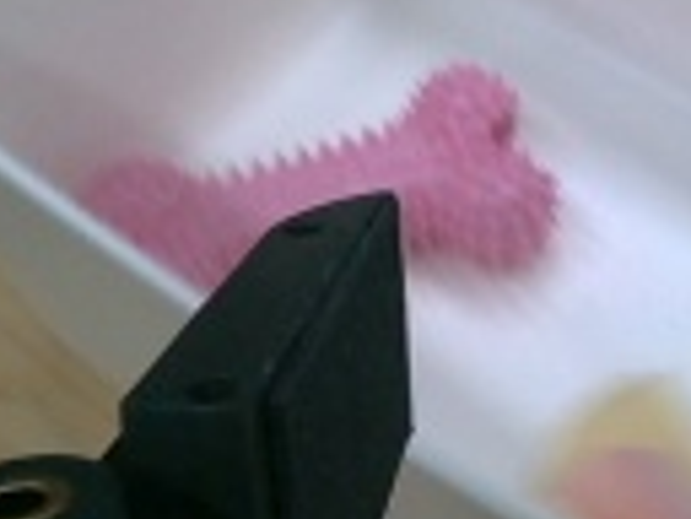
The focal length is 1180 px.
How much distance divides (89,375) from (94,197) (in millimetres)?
46

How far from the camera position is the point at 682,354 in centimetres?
29.6

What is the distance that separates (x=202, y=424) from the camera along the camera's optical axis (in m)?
0.07

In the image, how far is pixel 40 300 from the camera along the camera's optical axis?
0.28 m

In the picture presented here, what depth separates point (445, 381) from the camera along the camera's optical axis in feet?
1.00

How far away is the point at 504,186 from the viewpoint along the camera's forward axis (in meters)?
0.29

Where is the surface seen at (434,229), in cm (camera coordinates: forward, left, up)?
(30.0, -2.3, 0.8)

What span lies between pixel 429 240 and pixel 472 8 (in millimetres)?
89

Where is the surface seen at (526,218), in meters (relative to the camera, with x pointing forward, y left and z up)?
(0.293, -0.046, 0.010)

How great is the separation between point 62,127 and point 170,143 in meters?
0.04

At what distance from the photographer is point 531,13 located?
348 mm

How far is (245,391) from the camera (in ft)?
0.25

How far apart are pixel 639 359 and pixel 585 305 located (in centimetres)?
2.1

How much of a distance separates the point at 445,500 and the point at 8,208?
86 millimetres

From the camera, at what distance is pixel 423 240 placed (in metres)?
0.30

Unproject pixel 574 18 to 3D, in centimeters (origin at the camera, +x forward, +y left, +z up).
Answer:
(34.0, -6.7, 7.1)

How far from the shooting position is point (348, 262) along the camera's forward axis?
92 millimetres

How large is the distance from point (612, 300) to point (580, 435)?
3.9cm
